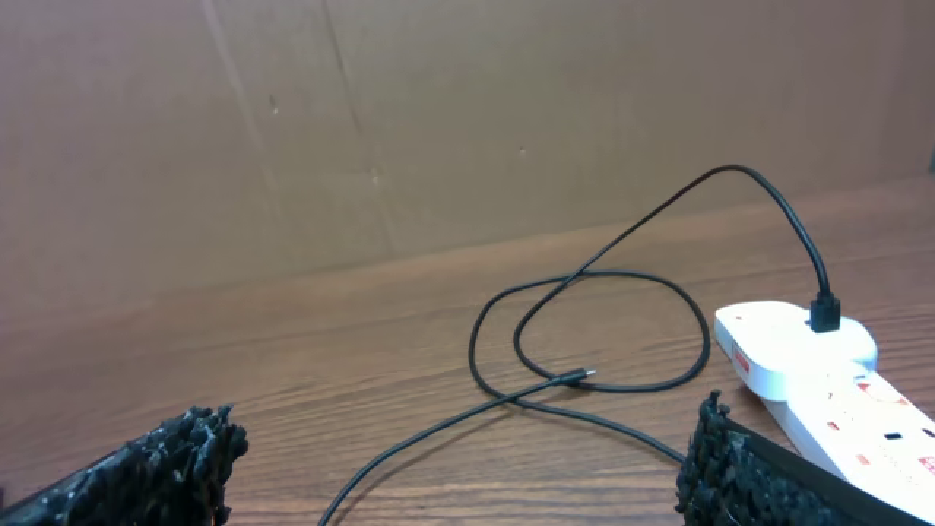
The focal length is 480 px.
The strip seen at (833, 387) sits 0.28 meters from the gripper's fingertips.
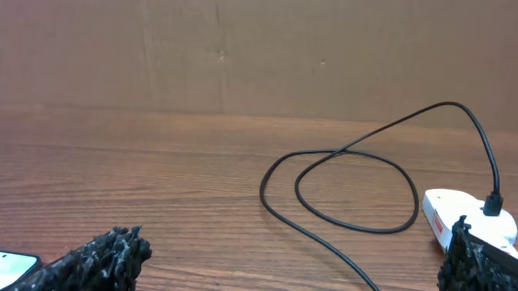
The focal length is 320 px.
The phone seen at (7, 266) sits 0.34 meters from the gripper's fingertips.
